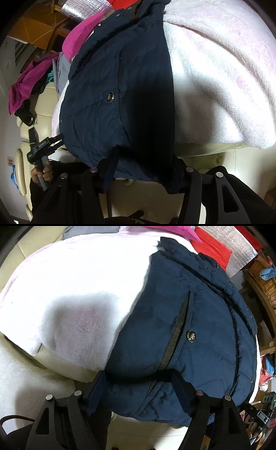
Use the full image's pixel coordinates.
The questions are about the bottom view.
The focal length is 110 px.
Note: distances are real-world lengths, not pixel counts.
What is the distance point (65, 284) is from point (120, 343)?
0.505ft

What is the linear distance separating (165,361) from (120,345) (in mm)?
58

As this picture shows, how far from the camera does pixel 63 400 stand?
62mm

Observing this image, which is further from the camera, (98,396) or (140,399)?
(140,399)

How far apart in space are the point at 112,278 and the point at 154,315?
0.344 feet

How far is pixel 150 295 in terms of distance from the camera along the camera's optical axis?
143 mm

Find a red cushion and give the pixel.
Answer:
(212,248)

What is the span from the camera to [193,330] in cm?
13.8

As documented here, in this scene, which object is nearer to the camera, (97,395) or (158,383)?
(97,395)

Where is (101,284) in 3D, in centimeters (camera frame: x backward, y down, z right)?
(-15.0, -9.9, -6.0)

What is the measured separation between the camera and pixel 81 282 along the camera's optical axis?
14.3 centimetres

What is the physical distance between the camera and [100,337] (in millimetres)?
138

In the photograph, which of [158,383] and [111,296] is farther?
[111,296]

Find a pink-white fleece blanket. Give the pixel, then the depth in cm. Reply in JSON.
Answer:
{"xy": [77, 286], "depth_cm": 14.0}

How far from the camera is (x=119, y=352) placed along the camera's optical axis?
12.5cm

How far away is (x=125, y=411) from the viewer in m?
0.11

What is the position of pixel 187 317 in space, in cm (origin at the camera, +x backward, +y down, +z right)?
(-13.8, -3.9, 7.2)

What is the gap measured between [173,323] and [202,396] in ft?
0.32

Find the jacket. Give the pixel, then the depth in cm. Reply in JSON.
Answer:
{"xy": [198, 338], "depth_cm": 14.0}

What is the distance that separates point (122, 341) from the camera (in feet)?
0.41
